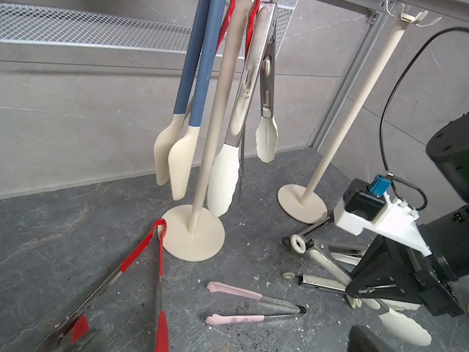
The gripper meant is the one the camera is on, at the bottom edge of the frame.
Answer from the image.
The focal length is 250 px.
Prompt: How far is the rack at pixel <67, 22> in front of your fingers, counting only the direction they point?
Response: around 35.1 centimeters

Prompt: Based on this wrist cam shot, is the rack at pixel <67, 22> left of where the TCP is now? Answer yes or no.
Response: yes

